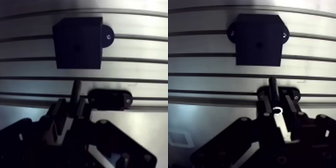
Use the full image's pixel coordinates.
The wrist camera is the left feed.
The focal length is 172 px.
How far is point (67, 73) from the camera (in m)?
0.371
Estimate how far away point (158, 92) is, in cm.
39.1
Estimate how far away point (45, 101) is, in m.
0.419
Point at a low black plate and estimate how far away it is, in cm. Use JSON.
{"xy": [110, 99], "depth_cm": 39.2}
